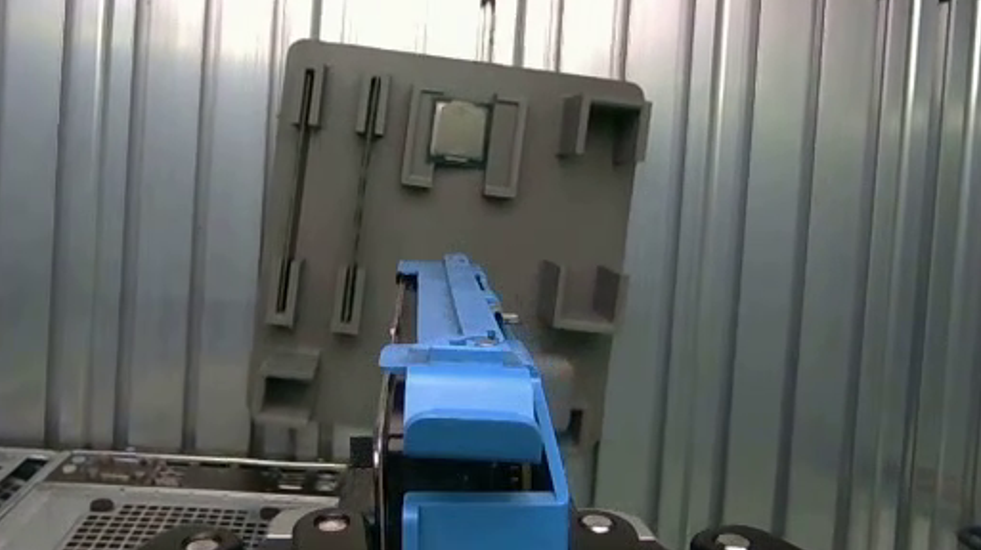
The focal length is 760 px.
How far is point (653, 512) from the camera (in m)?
0.449
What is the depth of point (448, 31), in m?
0.439
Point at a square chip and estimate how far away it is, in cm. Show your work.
Pixel: (459, 128)
Edge pixels: (456, 162), (461, 102)
Size in the image = √((461 - 456)² + (162 - 102)²) = 60 px
Real size ≈ 3.4 cm
Distance from the camera = focal length × real size / size in the image = 760 × 3.4 / 60 = 43.1 cm
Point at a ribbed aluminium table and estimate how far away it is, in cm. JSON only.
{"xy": [48, 128], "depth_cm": 43.0}
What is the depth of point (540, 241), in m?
0.436
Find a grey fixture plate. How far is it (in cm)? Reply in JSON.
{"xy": [452, 207], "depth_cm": 43.3}
